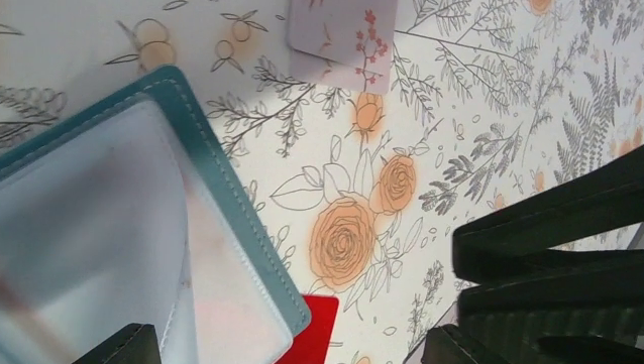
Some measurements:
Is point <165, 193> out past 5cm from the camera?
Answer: yep
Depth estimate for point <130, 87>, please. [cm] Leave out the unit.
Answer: 11.7
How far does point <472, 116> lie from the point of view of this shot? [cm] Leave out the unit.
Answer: 24.4
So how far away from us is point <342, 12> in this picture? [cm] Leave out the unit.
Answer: 16.6
